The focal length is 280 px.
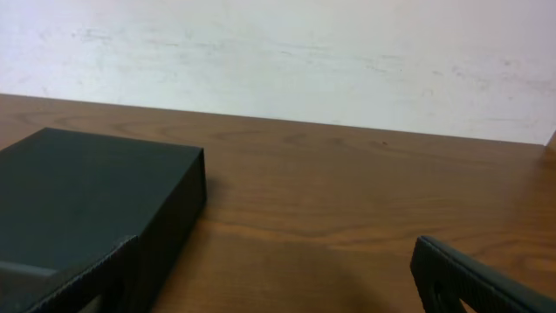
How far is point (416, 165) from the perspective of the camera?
19.36 inches

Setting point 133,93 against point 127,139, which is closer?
point 127,139

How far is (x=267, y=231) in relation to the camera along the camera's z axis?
0.33 m

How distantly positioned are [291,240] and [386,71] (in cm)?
40.6

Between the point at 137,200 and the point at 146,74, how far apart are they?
0.44 meters

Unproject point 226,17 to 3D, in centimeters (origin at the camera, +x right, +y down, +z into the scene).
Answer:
(-9.7, -26.1, 53.0)

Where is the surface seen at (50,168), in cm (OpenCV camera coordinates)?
(-22.3, 1.2, 27.2)

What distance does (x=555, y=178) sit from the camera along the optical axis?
19.33 inches

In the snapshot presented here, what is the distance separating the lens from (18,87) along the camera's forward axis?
0.63 m

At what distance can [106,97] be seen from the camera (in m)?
0.63

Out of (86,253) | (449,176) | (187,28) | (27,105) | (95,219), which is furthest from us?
(27,105)

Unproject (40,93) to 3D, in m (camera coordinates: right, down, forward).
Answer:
(-0.543, -0.145, 0.635)

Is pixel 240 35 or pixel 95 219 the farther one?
pixel 240 35

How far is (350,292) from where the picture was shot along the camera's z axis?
27.3 cm

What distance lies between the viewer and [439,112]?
0.59 meters

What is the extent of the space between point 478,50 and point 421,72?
4.10 inches

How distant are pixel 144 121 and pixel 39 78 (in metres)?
0.29

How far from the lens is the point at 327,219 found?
358 mm

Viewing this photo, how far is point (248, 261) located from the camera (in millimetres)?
294

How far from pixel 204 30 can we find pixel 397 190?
451 mm

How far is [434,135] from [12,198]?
680 mm

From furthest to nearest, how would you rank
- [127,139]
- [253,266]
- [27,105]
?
[27,105]
[127,139]
[253,266]

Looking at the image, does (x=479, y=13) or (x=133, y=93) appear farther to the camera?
(x=133, y=93)
